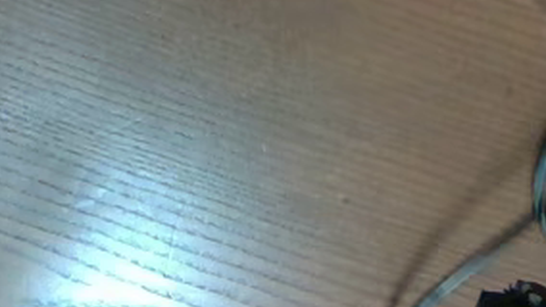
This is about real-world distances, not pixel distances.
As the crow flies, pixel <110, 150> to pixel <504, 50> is 17 centimetres.
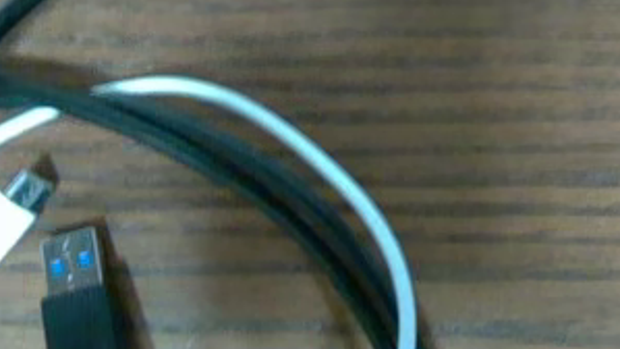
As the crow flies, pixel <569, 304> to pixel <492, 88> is 5 centimetres.
